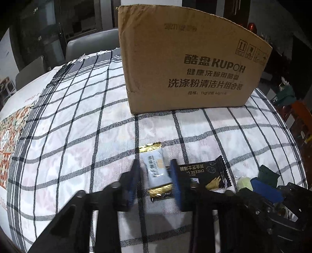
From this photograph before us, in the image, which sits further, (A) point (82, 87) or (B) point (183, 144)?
(A) point (82, 87)

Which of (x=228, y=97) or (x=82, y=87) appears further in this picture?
(x=82, y=87)

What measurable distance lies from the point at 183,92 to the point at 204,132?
6.4 centimetres

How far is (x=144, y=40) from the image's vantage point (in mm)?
88

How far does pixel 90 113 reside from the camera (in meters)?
0.183

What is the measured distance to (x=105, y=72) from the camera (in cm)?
27.3

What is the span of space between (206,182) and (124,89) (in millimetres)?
209

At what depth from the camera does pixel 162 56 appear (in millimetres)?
105

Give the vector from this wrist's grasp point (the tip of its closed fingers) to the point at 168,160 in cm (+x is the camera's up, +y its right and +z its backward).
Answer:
(0.2, 1.7, -0.8)

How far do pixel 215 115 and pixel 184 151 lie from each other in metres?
0.091

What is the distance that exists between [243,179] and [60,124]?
11.87 inches

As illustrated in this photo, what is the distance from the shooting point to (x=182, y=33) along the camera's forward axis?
0.084 m

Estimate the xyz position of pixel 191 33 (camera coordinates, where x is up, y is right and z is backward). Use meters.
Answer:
(0.098, 0.037, -0.085)

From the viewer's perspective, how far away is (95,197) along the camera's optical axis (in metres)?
0.064

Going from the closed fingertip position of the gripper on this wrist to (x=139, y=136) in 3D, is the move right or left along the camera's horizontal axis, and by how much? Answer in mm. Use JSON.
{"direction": "left", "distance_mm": 19}

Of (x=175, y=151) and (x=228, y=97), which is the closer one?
(x=175, y=151)

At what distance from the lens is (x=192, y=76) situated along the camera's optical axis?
0.133m

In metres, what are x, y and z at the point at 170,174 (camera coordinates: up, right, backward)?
(-0.041, 0.016, -0.114)

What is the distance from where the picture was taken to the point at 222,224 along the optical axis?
0.048m

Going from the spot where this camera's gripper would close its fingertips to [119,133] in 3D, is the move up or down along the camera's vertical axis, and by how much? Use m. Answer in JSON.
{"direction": "up", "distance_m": 0.034}

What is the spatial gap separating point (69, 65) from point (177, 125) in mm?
526

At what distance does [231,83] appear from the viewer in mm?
145

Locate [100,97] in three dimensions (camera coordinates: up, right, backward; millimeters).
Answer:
(68, -103, -208)

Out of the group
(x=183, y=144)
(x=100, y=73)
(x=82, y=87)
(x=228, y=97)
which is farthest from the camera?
(x=100, y=73)

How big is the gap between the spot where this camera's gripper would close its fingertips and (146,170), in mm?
12

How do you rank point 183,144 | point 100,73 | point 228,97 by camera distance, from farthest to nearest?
1. point 100,73
2. point 228,97
3. point 183,144

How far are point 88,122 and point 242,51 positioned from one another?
249 mm
